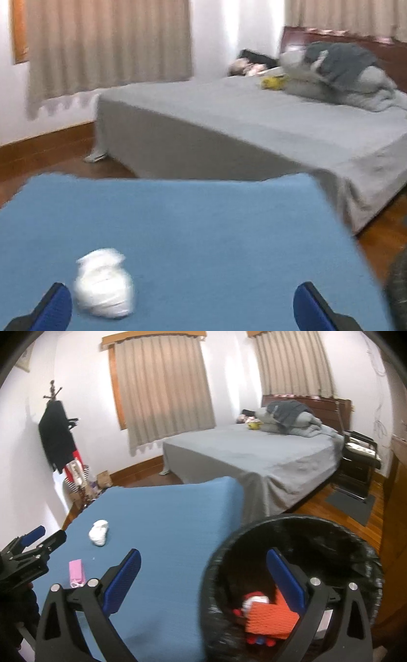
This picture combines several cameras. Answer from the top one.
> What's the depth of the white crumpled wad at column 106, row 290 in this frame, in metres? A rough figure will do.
~0.26 metres
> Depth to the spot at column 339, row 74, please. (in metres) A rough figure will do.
~1.60 metres
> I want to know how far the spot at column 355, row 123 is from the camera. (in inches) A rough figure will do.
~49 inches
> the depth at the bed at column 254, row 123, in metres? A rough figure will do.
~1.11 metres
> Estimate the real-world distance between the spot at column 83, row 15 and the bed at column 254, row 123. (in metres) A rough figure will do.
~1.85 metres
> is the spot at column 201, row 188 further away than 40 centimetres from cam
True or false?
true
